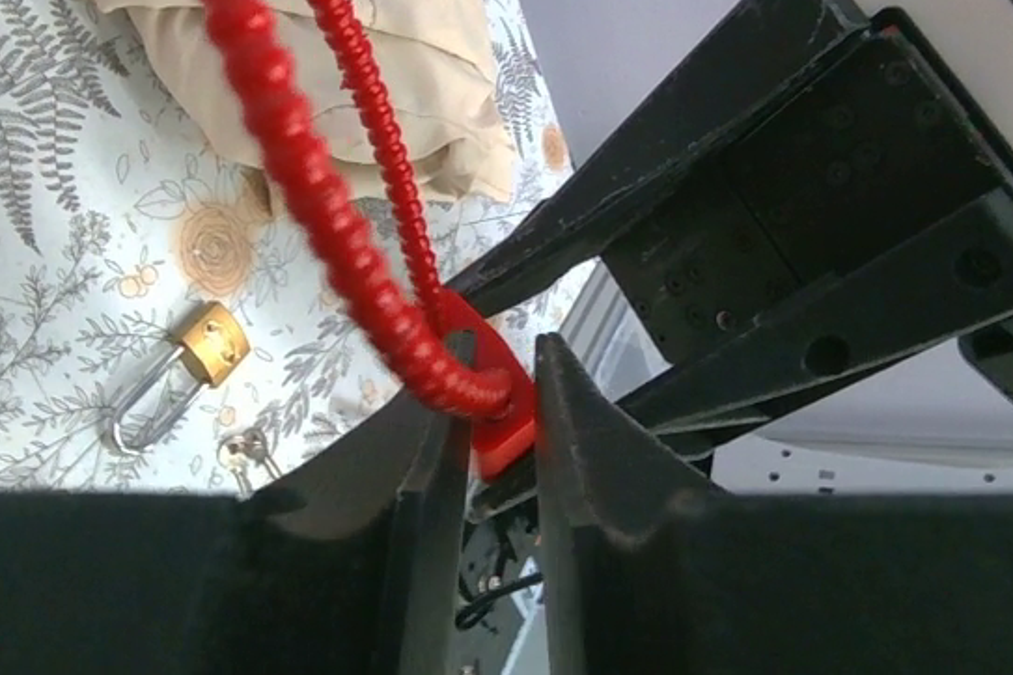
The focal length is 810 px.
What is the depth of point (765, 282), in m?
0.193
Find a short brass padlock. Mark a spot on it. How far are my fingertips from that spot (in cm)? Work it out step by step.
Where the fingertips would meet: at (503, 343), depth ≈ 14.9 cm
Short brass padlock: at (211, 345), depth ≈ 35.4 cm
Forward = object depth - fingertip depth = 35.4 - 14.9 = 20.5 cm
Right of the fingertips ≈ -13.2 cm
Down from the fingertips ≈ 2.7 cm
Distance = √(forward² + right² + down²) = √(20.5² + (-13.2)² + 2.7²) = 24.5 cm
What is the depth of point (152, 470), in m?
0.334
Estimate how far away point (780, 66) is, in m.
0.164
